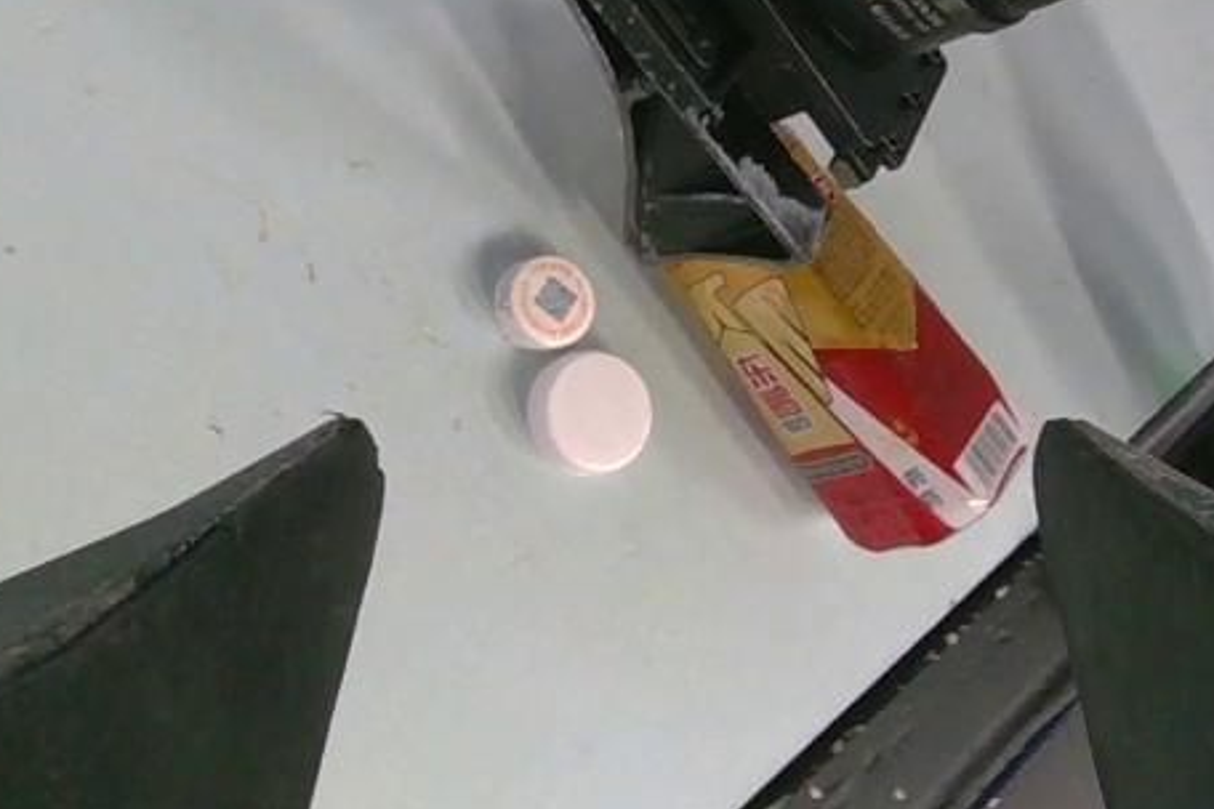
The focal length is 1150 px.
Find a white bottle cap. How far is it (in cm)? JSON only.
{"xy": [544, 294], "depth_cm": 36.0}
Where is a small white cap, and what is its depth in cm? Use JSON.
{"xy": [592, 397], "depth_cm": 36.4}
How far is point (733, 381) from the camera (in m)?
0.408
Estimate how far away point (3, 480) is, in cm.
28.3
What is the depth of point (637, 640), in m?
0.370
